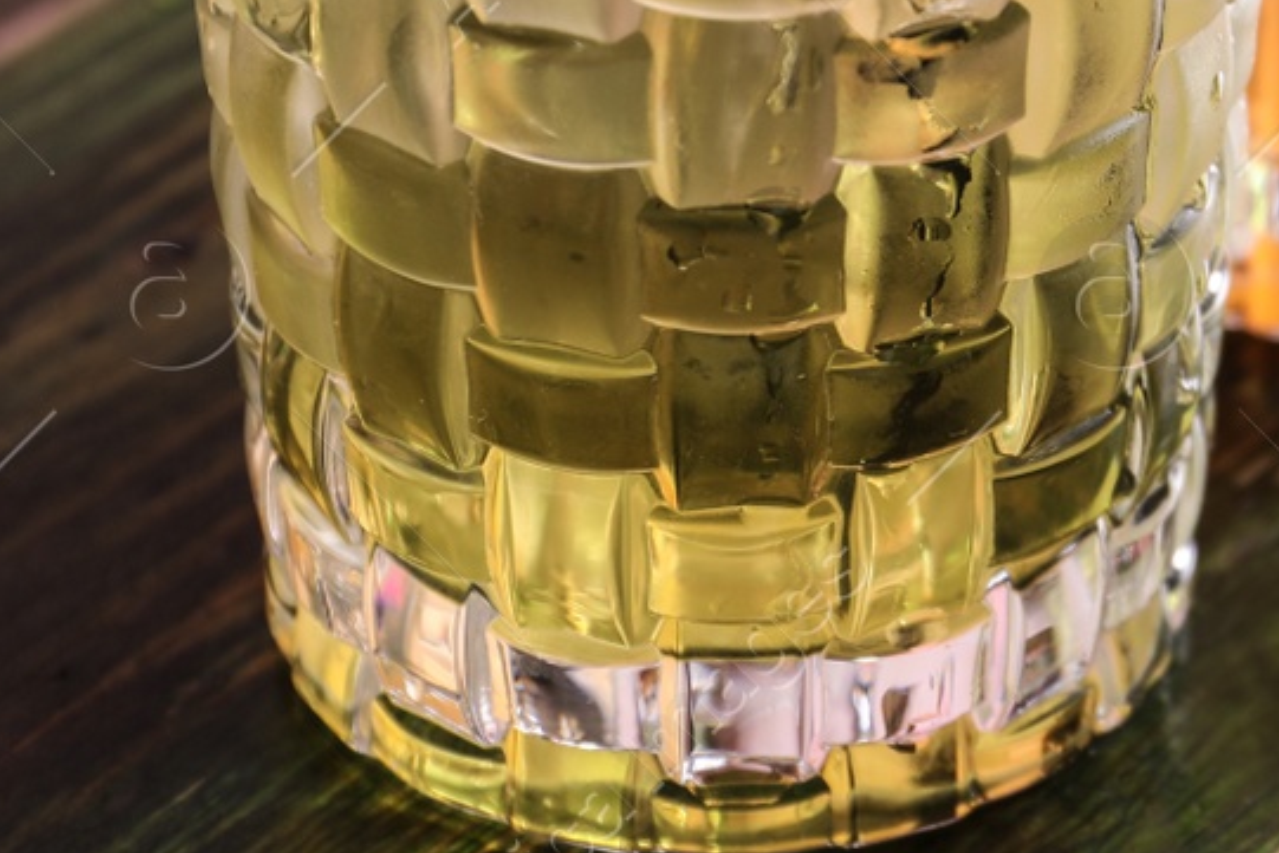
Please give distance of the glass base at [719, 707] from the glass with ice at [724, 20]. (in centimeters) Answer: 6.2 centimeters.
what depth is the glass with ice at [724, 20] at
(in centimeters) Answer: 45.4 centimeters.
